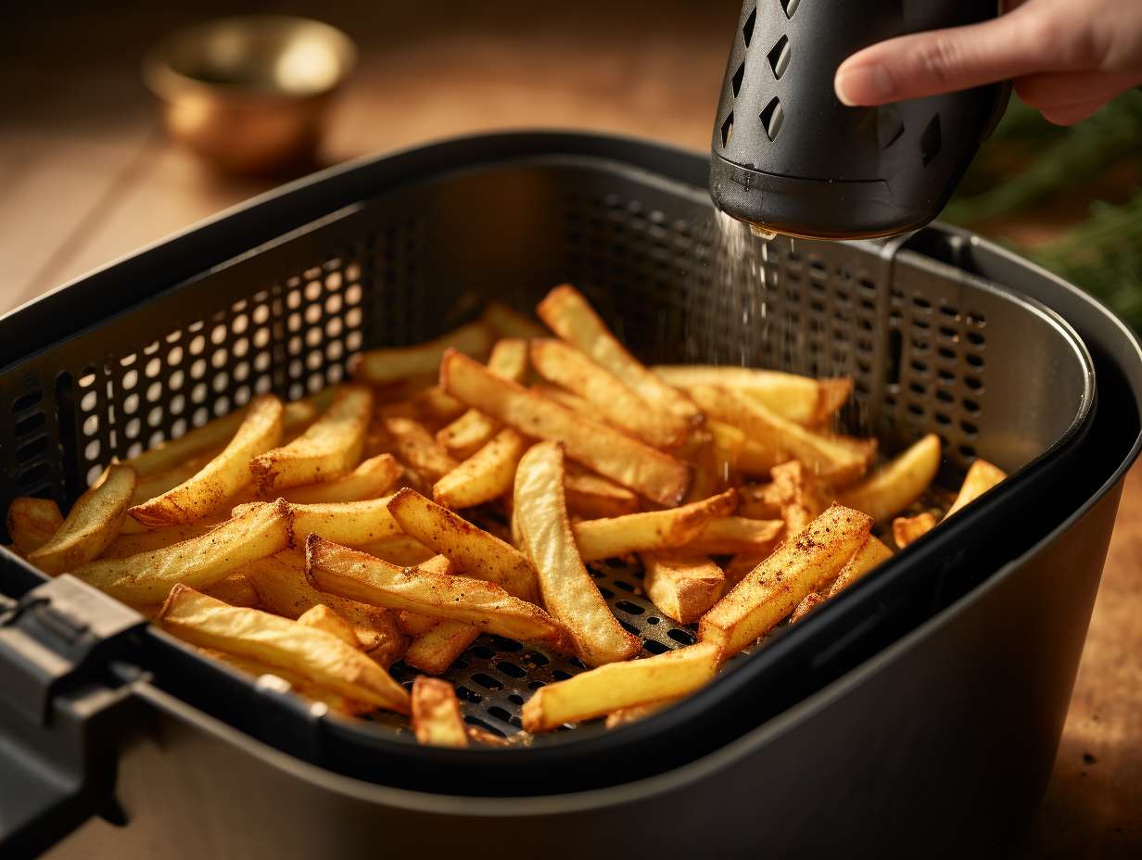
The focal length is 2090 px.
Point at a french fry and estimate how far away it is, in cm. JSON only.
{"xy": [426, 594], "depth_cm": 51.8}
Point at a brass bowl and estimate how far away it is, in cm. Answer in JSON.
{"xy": [250, 88], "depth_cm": 93.5}
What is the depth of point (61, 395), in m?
0.569
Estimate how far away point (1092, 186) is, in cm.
91.5
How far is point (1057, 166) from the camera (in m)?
0.875
